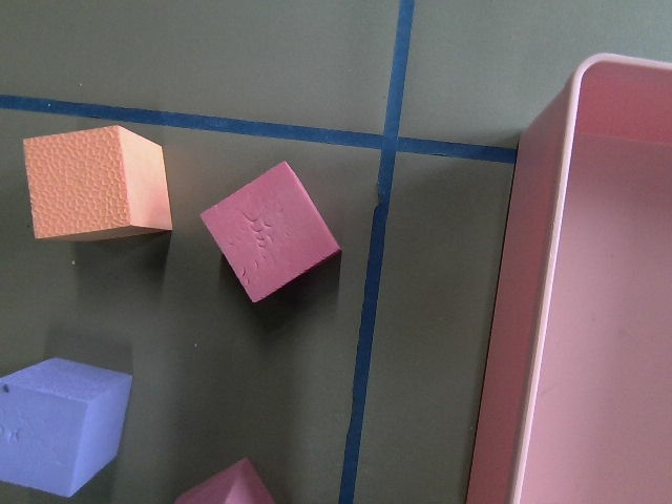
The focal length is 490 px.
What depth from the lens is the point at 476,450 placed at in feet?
1.07

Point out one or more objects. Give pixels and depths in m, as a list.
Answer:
- pink tray (618,315): 0.329 m

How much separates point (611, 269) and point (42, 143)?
37.0 centimetres

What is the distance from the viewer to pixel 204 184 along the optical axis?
343 mm

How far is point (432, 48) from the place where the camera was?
1.096 ft

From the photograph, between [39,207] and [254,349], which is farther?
[254,349]

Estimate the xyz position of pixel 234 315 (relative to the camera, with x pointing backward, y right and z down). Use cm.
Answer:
(-34.3, -7.2, 4.6)

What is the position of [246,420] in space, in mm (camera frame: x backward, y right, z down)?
(-343, -64, 120)

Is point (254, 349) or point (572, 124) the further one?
point (254, 349)

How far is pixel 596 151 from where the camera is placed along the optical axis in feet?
1.08

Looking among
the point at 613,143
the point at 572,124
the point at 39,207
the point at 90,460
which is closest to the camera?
the point at 572,124

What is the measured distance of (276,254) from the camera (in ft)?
0.93

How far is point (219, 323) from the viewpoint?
0.34 metres

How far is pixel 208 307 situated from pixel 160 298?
35 mm

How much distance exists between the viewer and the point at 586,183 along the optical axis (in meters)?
0.33

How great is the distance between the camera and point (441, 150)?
33.5 cm

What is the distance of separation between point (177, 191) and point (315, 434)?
19.7cm

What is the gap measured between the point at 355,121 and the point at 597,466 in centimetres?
29.0
